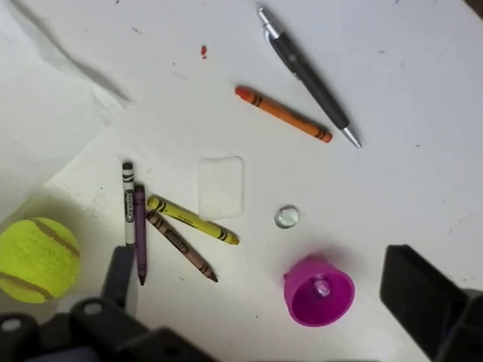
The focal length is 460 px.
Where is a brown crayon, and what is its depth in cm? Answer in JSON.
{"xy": [181, 247], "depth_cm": 37.8}
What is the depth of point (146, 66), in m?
0.32
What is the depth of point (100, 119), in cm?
33.6
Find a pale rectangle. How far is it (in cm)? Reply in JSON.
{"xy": [222, 187], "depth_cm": 36.9}
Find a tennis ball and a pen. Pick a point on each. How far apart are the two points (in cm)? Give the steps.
Tennis ball: pixel (36, 261), depth ≈ 30.9 cm
Pen: pixel (309, 76), depth ≈ 33.3 cm
Offset across the image ≈ 23.1 cm
Depth offset = 33.3 − 30.9 = 2.4 cm
Total distance = √(offset across the image² + depth offset²) = √(23.1² + 2.4²) = 23.2 cm
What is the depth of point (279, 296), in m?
0.42
